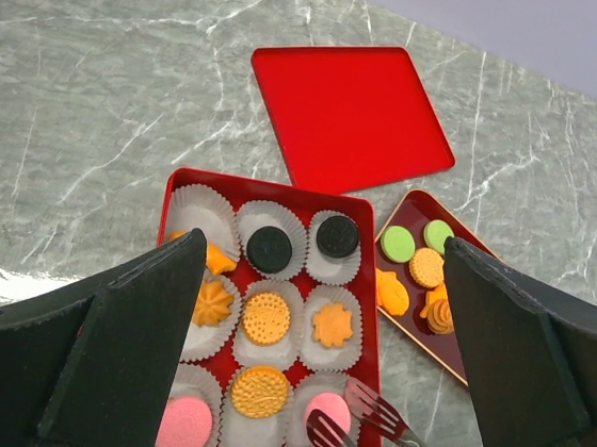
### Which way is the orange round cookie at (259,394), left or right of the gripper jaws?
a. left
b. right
a

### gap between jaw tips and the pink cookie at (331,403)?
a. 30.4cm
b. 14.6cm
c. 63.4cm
a

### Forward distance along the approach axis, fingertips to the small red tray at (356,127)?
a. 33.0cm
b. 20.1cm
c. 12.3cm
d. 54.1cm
a

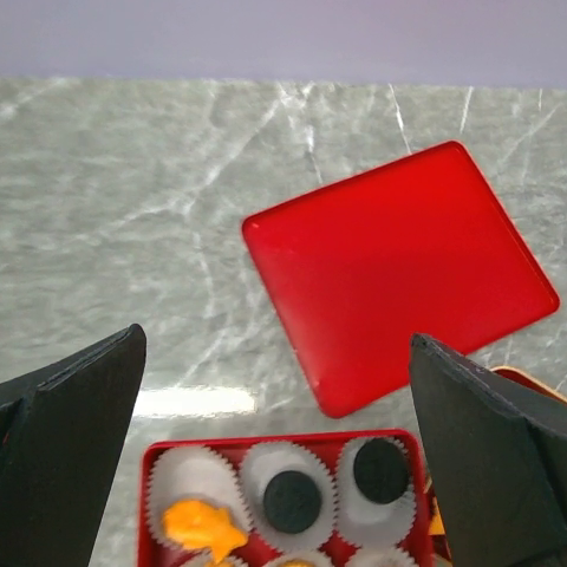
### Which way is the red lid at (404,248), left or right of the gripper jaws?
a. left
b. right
b

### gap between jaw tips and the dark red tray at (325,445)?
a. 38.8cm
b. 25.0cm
b

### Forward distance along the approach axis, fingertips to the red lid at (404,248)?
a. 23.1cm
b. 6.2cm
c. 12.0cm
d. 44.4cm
a

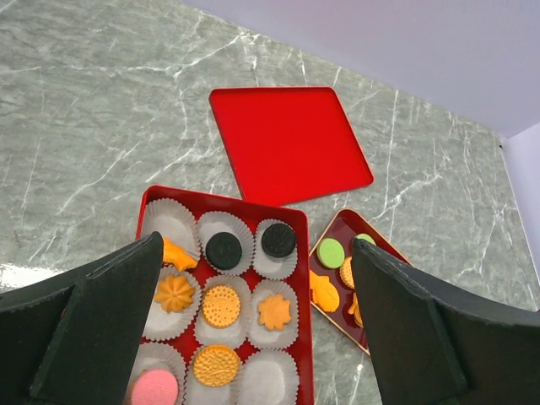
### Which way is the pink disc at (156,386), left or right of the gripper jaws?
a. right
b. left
b

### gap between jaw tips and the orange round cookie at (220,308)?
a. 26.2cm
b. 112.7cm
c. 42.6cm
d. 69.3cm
a

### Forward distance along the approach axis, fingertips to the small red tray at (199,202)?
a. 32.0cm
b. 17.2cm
b

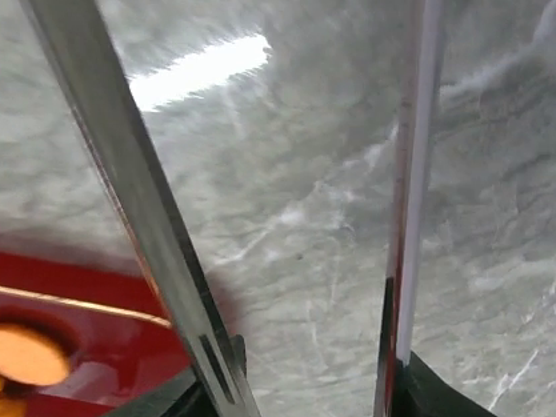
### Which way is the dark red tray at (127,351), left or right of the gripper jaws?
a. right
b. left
b

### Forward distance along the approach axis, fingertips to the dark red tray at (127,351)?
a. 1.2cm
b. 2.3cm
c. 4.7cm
c

